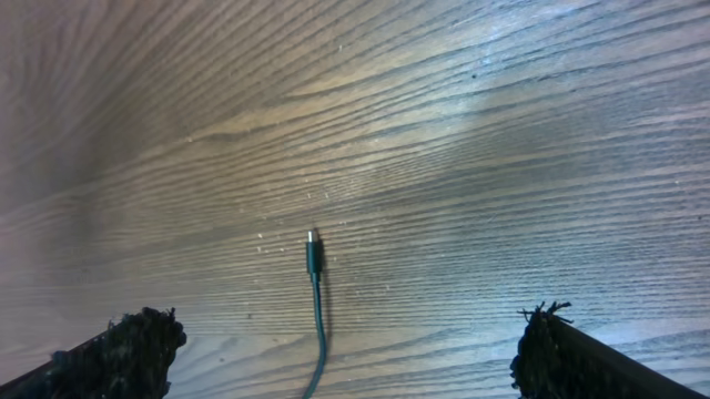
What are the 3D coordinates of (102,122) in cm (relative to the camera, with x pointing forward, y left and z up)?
(30.2, 21.1, 6.4)

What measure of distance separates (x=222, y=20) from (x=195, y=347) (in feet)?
0.886

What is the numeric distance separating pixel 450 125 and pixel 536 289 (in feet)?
0.326

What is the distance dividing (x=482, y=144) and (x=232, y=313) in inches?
9.00

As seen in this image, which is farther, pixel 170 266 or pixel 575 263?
pixel 170 266

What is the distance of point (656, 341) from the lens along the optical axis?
0.576 feet

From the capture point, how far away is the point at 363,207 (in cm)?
22.2

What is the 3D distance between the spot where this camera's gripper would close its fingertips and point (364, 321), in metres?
0.155

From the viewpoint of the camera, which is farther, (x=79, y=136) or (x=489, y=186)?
(x=79, y=136)

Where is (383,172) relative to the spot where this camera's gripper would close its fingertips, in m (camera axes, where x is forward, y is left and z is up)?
(0.118, -0.019, 0.050)

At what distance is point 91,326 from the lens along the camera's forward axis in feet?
1.258

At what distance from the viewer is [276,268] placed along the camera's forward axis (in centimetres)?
26.2

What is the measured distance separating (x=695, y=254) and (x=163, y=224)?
34.2cm

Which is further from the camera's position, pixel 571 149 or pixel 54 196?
pixel 54 196

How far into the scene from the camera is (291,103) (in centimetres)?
22.6

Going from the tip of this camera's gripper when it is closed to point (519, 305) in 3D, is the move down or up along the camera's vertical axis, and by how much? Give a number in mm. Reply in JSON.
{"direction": "down", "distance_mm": 25}

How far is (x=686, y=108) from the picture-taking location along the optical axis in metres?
0.152

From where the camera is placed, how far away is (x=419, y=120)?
197mm

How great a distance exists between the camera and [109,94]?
0.291m

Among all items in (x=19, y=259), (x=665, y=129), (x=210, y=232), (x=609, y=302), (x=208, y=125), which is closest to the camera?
(x=665, y=129)

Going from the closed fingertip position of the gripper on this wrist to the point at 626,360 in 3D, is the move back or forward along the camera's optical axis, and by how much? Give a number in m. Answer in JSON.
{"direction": "back", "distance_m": 0.028}

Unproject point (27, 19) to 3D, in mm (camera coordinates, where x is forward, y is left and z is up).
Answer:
(311, 282, 155)

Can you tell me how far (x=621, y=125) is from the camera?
162 mm

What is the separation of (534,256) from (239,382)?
0.260 metres

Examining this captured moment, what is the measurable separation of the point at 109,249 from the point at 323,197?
242 mm

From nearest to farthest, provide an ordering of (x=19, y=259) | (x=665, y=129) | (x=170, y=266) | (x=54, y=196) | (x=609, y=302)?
(x=665, y=129), (x=609, y=302), (x=170, y=266), (x=54, y=196), (x=19, y=259)

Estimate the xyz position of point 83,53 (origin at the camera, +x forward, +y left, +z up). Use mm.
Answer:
(293, 220, 118)
